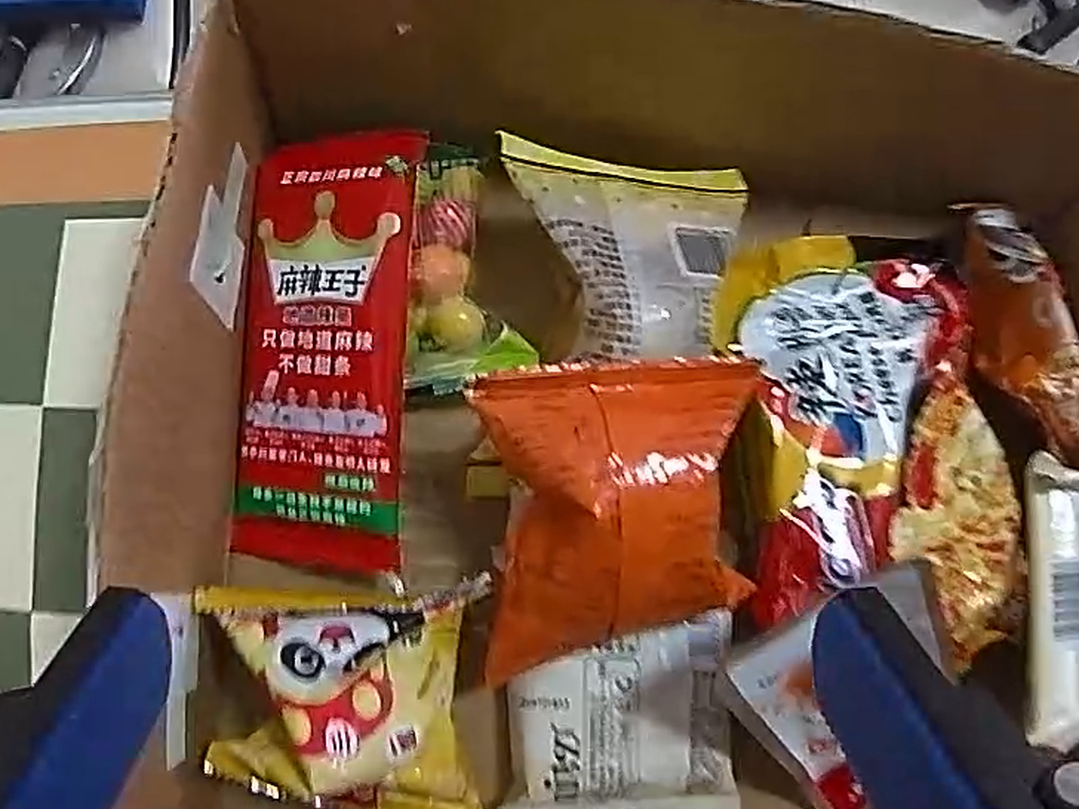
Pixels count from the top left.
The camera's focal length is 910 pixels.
the red spicy-strip packet @ [335, 202] longest dimension = 133 millimetres
Euclidean the red spicy-strip packet @ [335, 202]–the orange bag @ [615, 449] = 113 millimetres
